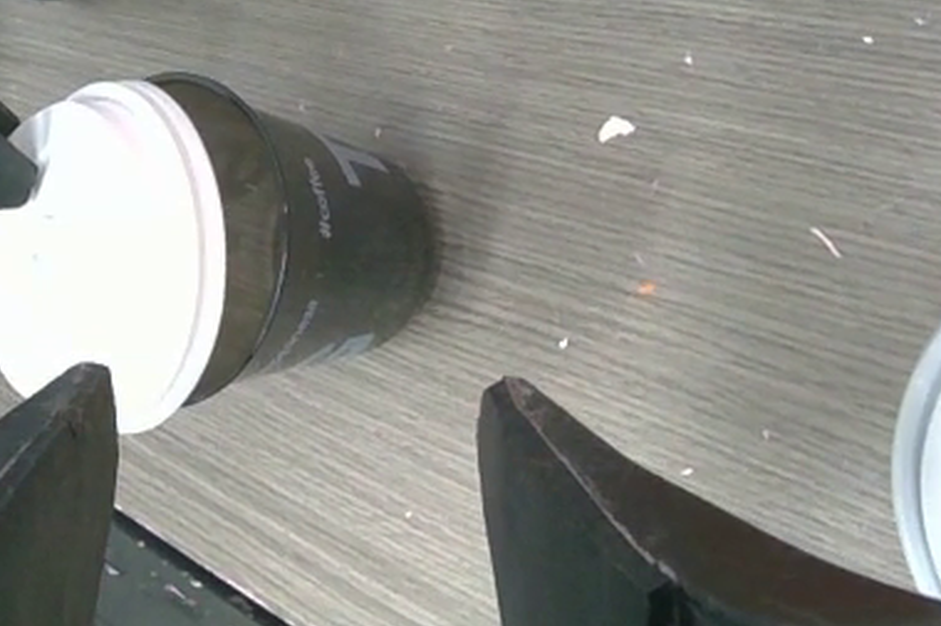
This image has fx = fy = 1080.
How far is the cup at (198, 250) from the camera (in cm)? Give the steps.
Physical size: about 7.7 cm
Edges: (137, 82), (244, 377)
Size in the image = sqrt((244 - 137)^2 + (377 - 82)^2) = 314 px
Depth = focal length * physical size / size in the image = 1080 * 7.7 / 314 = 26.5 cm
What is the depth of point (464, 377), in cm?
33.2
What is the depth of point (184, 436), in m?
0.409
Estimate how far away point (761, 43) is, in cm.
27.9
